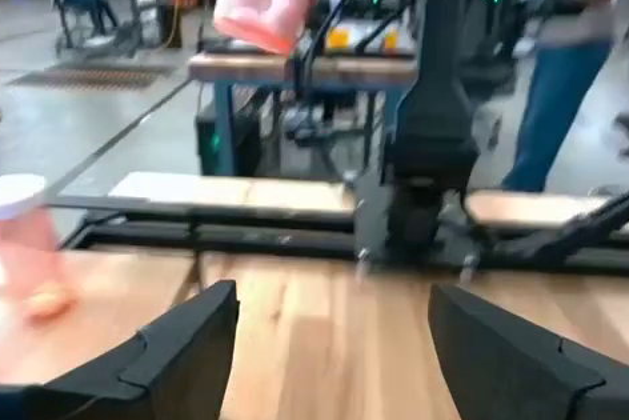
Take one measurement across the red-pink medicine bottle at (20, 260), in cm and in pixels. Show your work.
Actual size: about 6.5 cm
Edges: (0, 176), (34, 317)
Size in the image = sqrt((34 - 0)^2 + (317 - 176)^2) = 145 px
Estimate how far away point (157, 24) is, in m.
5.02
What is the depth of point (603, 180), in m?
2.24
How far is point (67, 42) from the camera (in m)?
4.78
